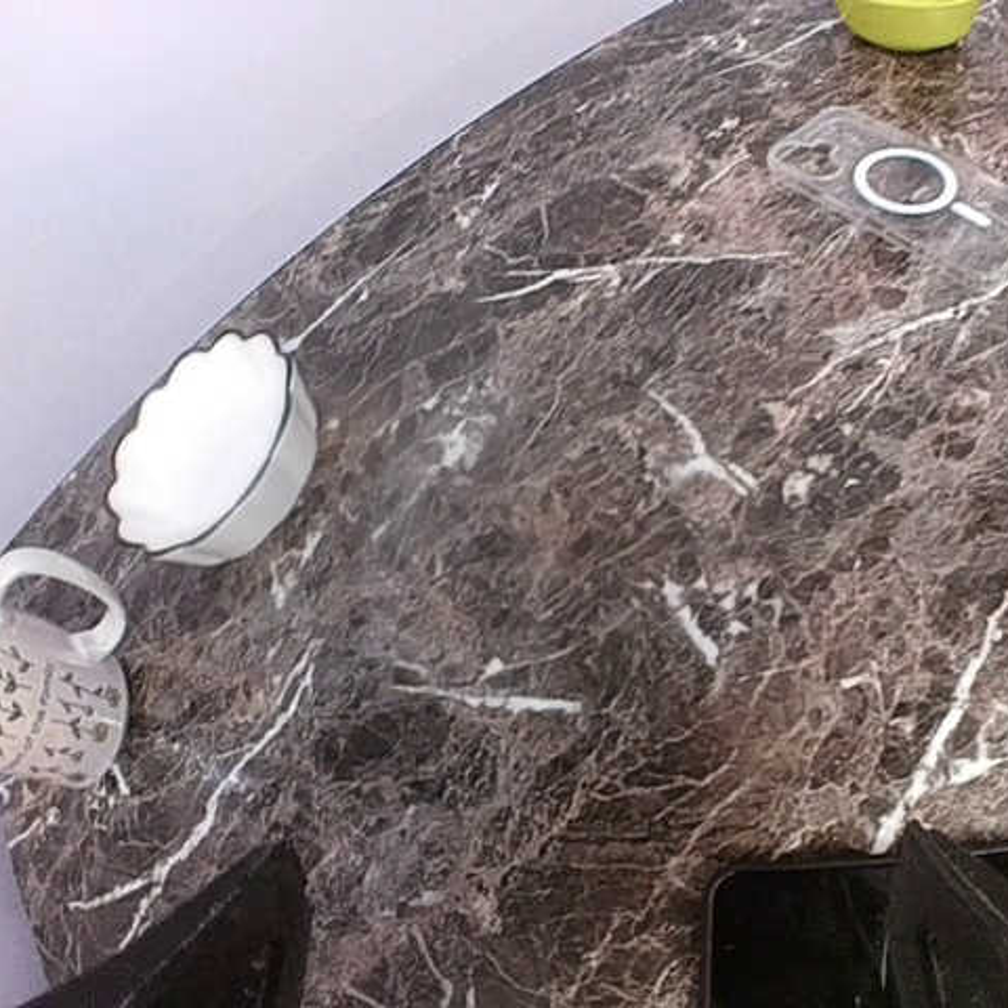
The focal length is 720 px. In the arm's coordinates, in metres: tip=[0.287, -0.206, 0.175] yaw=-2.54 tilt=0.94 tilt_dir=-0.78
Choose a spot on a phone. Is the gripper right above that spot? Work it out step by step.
Phone: at (794, 929)
Going straight down, the gripper lands at: (712, 871)
Error right in the image ≈ 0.027 m
Error up in the image ≈ -0.024 m
Image right, in the arm's axes = (cos(yaw), sin(yaw)) = (cos(-2.54), sin(-2.54)) = (-0.824, -0.566)
Image up, in the arm's axes = (-sin(yaw), cos(yaw)) = (0.566, -0.824)
Move = error right * image right + error up * image up = 0.027 * (-0.824, -0.566) + (-0.024) * (0.566, -0.824) = (-0.036, 0.004) m
Goal = tip + move = (0.287, -0.206) + (-0.036, 0.004) = (0.251, -0.202) m
Distance to move = sqrt((-0.036)^2 + 0.004^2) = 0.036 m
Lined up (within 0.02 m)? 0.036 >= 0.02, so no
